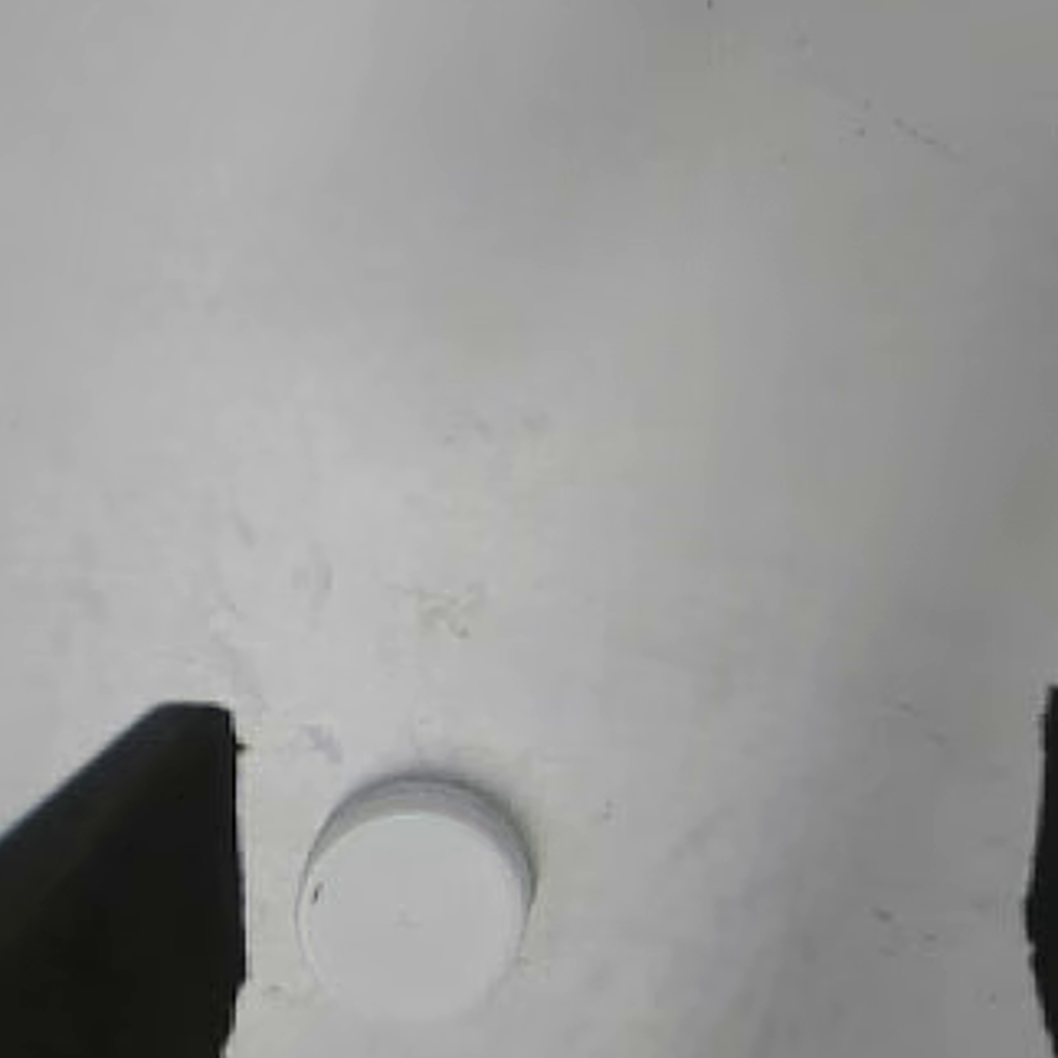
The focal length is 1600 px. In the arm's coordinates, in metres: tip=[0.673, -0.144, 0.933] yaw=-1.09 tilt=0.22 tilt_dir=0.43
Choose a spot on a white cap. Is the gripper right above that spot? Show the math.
White cap: at (417, 872)
Going straight down, the gripper lands at: (619, 448)
Gap right in the image ≈ -0.034 m
Gap up in the image ≈ -0.070 m
Image right, in the arm's axes = (cos(yaw), sin(yaw)) = (cos(-1.09), sin(-1.09)) = (0.462, -0.887)
Image up, in the arm's axes = (-sin(yaw), cos(yaw)) = (0.887, 0.462)
Move = gap right × image right + gap up × image up = -0.034 × (0.462, -0.887) + (-0.070) × (0.887, 0.462) = (-0.078, -0.002) m
Target = tip + move = (0.673, -0.144) + (-0.078, -0.002) = (0.595, -0.146) m
Length of the move = √((-0.078)² + (-0.002)²) = 0.078 m
Lined up (within 0.02 m)? 0.078 ≥ 0.02, so no
